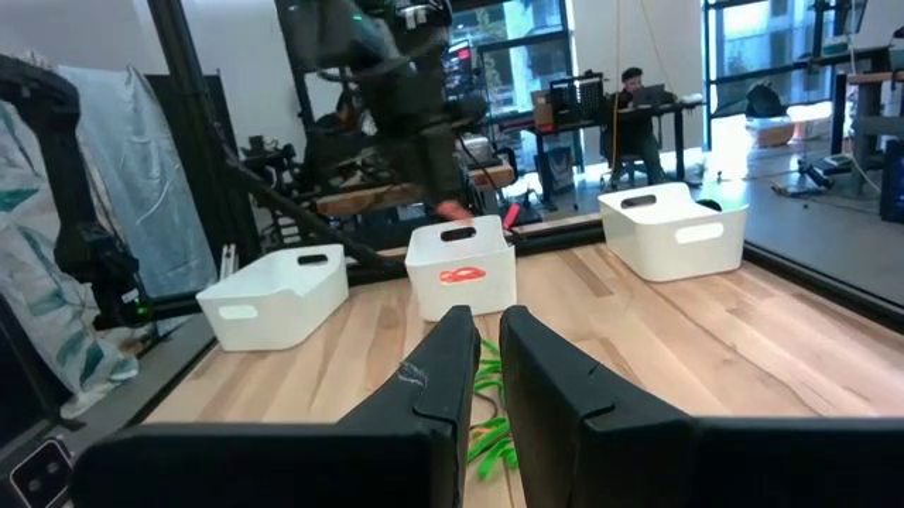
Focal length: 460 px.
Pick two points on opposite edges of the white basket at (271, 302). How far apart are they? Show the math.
Physical size ≈ 19.3 cm
Edges: (217, 332), (344, 268)
Size in the image = √((344 − 217)² + (332 − 268)²) = 142 px
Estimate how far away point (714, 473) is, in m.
0.037
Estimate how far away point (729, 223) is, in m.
0.555
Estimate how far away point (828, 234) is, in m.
2.472
